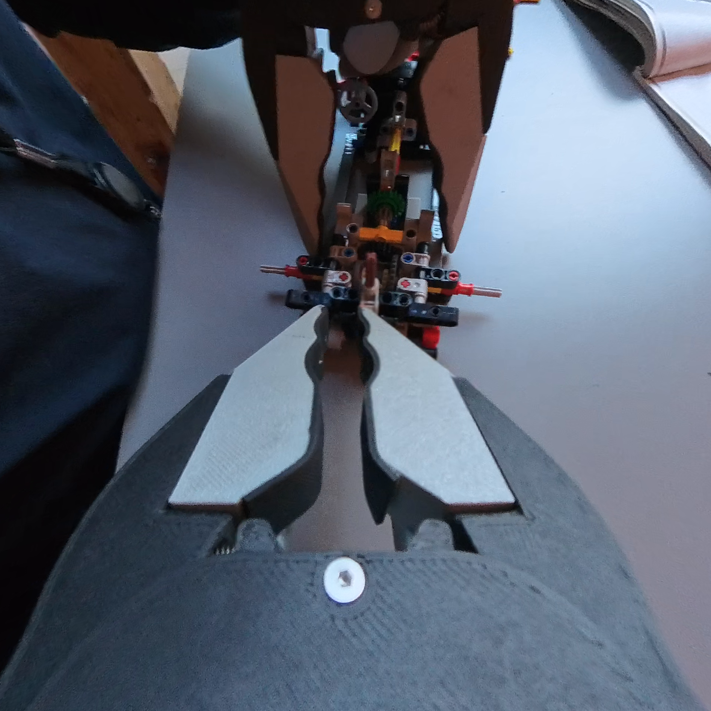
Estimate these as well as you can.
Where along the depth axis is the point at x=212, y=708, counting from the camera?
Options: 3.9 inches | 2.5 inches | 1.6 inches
1.6 inches
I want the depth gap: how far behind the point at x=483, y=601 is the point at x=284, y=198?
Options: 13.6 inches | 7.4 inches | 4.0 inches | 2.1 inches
7.4 inches
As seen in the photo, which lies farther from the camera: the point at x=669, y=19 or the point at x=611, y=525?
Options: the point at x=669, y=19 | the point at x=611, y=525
the point at x=669, y=19
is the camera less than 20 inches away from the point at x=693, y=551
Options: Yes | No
Yes
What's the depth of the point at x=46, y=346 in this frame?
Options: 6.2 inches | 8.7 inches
6.2 inches
